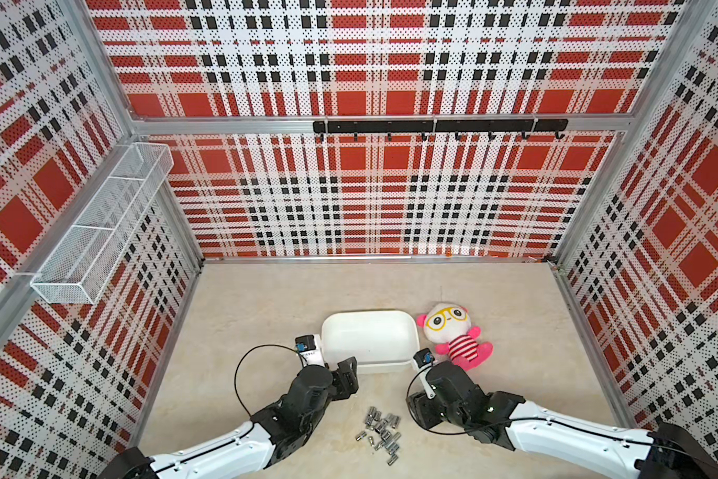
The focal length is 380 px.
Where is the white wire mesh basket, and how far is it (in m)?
(74, 270), 0.694 m
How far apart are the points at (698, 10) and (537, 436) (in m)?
0.868
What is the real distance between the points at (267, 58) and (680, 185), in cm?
91.8
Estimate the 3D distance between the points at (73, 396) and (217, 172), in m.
0.630
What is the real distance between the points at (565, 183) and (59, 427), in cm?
131.0
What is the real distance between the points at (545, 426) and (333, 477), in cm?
47.7
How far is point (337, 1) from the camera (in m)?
0.743
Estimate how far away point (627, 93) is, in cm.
88.3
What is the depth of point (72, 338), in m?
0.748
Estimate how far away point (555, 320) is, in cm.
109.0
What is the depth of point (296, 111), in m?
0.909
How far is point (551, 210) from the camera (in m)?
1.143
